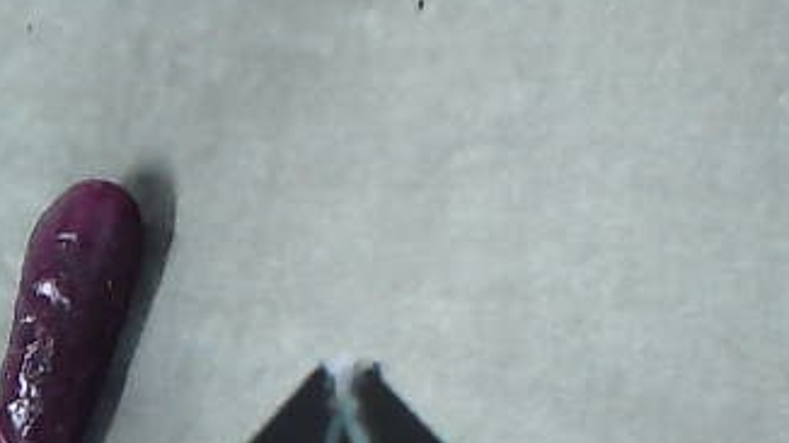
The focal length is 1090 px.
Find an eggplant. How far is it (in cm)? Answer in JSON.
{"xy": [83, 245], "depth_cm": 44.4}
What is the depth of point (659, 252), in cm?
37.1
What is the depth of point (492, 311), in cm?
39.4
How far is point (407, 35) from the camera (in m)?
0.438
